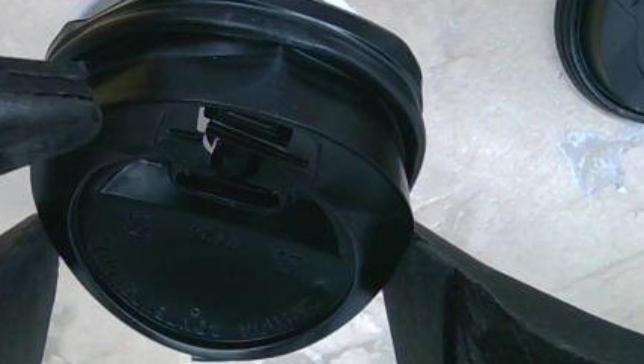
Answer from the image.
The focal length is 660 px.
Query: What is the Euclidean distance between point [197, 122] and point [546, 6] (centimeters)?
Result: around 19.0 cm
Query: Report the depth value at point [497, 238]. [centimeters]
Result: around 29.7 cm
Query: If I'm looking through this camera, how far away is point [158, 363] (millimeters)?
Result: around 326 mm
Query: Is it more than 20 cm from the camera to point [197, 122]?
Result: no
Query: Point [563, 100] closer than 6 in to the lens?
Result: no
